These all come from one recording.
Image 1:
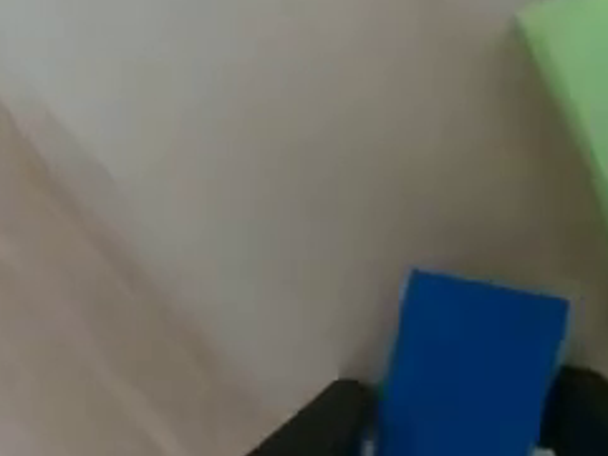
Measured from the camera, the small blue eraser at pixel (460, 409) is 92 millimeters away.
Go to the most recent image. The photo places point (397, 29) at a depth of 87 millimeters.
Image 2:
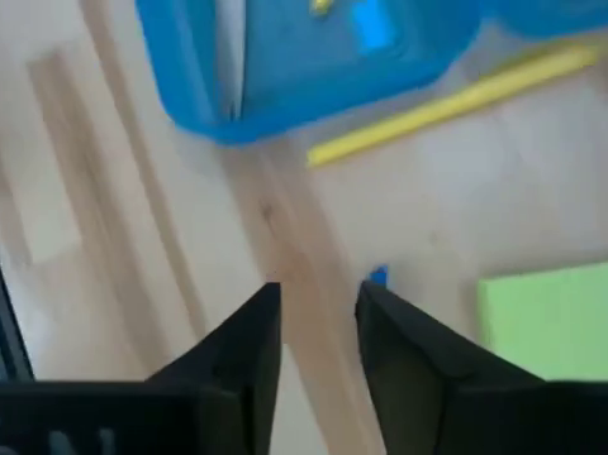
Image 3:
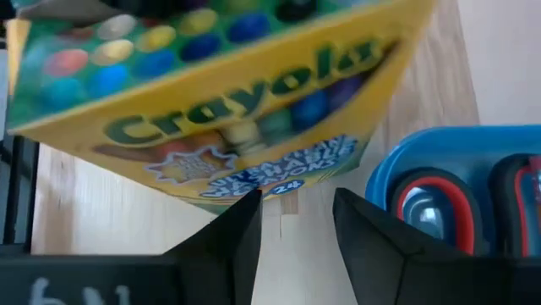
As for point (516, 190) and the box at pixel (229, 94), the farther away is point (516, 190).
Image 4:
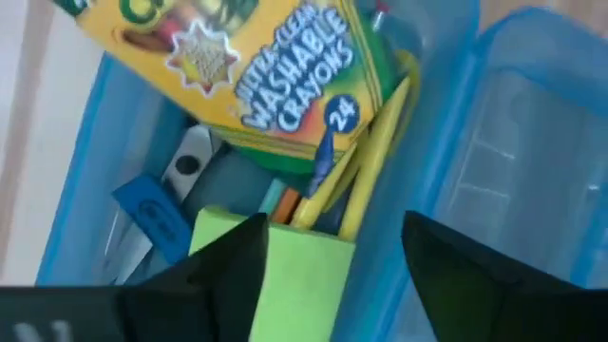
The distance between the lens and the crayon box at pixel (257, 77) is 107 millimeters.
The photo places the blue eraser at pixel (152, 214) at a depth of 142 millimeters.
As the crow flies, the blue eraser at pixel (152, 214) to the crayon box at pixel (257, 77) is 83 millimeters.
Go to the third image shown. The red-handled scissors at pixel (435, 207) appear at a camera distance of 126 millimeters.
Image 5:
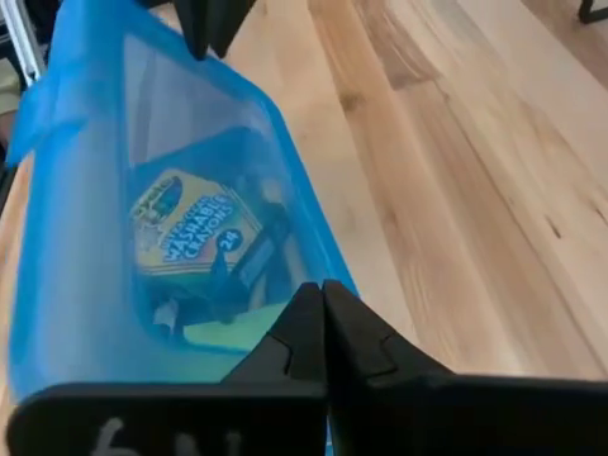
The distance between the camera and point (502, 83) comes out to 329 millimeters.
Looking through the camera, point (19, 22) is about 479 millimeters away.
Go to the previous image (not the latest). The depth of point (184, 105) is 102 millimeters.
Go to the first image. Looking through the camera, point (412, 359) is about 92 millimeters away.
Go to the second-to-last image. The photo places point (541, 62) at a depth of 169 millimeters.
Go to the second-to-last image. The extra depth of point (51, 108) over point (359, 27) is 35 millimeters.
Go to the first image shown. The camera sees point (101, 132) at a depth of 93 millimeters.
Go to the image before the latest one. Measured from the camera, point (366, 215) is 163 millimeters away.
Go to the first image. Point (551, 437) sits 100 millimeters from the camera.
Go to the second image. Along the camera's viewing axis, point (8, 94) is 221 millimeters out.
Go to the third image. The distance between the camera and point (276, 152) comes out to 80 millimeters.
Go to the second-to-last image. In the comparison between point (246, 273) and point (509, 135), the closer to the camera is point (246, 273).
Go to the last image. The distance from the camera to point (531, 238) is 250 millimeters.
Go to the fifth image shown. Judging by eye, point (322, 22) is 433 millimeters from the camera.
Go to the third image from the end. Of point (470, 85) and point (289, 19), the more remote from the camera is point (470, 85).
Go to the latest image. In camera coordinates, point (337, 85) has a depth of 369 millimeters.
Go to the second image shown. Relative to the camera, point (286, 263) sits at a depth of 201 millimeters.
